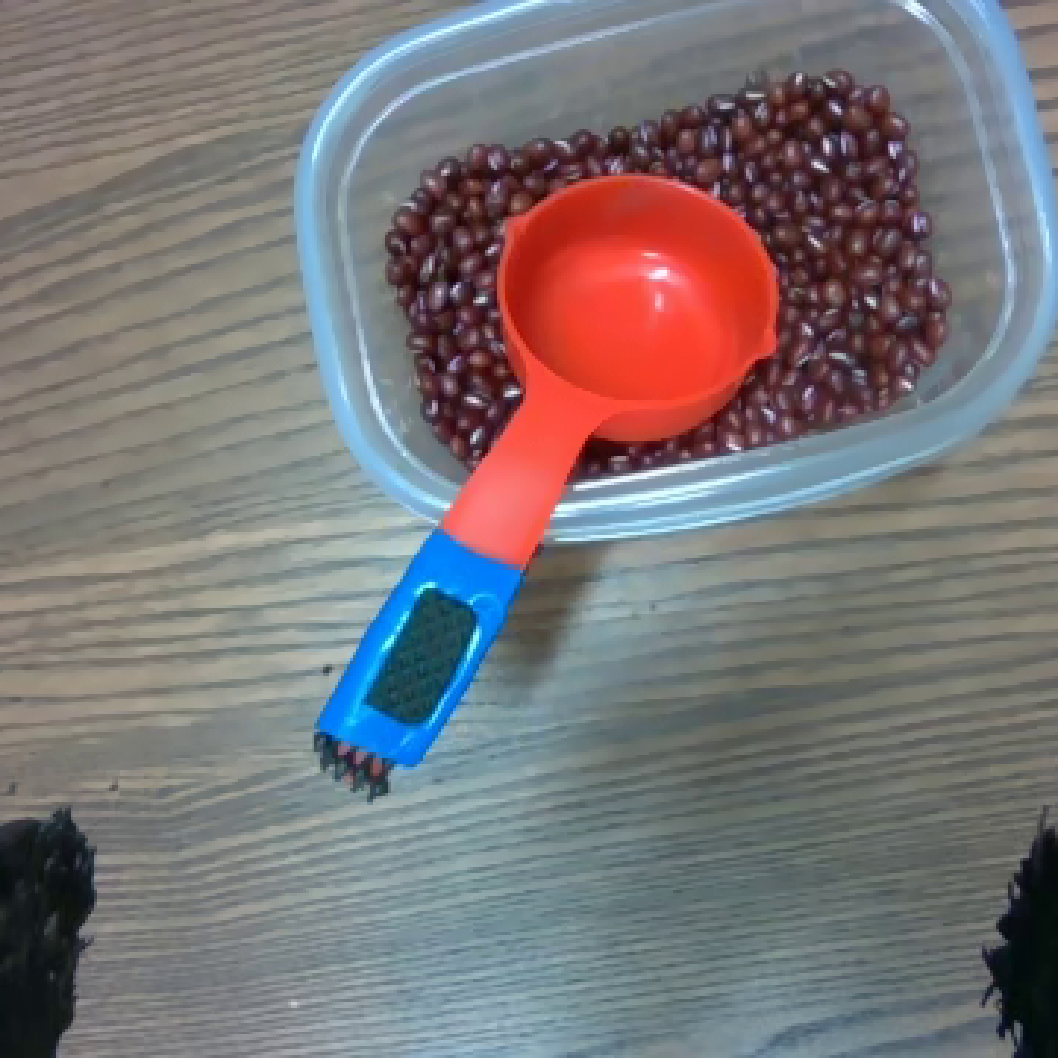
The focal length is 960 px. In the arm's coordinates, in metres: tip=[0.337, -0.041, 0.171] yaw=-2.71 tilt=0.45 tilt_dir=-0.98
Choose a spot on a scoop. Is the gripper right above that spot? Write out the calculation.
Scoop: at (621, 318)
Going straight down, the gripper lands at: (610, 657)
Offset right in the picture ≈ 0.004 m
Offset up in the picture ≈ 0.090 m
Picture right, in the arm's axes = (cos(yaw), sin(yaw)) = (cos(-2.71), sin(-2.71)) = (-0.908, -0.418)
Picture up, in the arm's axes = (-sin(yaw), cos(yaw)) = (0.418, -0.908)
Move = offset right × picture right + offset up × picture up = 0.004 × (-0.908, -0.418) + 0.090 × (0.418, -0.908) = (0.034, -0.083) m
Goal = tip + move = (0.337, -0.041) + (0.034, -0.083) = (0.371, -0.124) m
Distance to move = √(0.034² + (-0.083)²) = 0.090 m
Lined up (within 0.02 m)? 0.090 ≥ 0.02, so no
